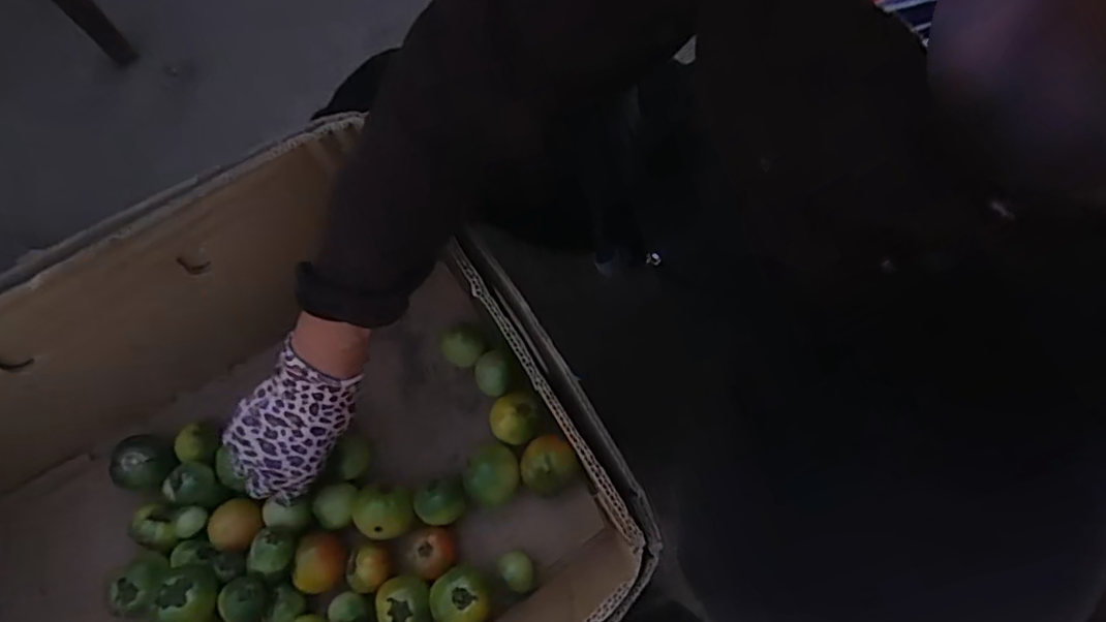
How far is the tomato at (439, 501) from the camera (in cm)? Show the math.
Edges: (412, 501), (466, 501)
True span ~ 4.5 cm
Apparent span = 466 - 412 = 54 px
Focal length ~ 630 px
Depth = focal length * true span / apparent span = 630 * 4.5 / 54 = 52.5 cm
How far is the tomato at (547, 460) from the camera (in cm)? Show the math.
Edges: (519, 465), (580, 465)
True span ~ 5.1 cm
Apparent span = 580 - 519 = 61 px
Depth = focal length * true span / apparent span = 630 * 5.1 / 61 = 52.7 cm
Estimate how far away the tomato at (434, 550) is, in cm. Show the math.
Edges: (430, 527), (430, 580)
True span ~ 4.4 cm
Apparent span = 580 - 527 = 53 px
Depth = focal length * true span / apparent span = 630 * 4.4 / 53 = 52.3 cm
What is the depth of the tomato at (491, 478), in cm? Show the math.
Edges: (491, 443), (491, 506)
True span ~ 5.3 cm
Apparent span = 506 - 443 = 63 px
Depth = focal length * true span / apparent span = 630 * 5.3 / 63 = 53.0 cm
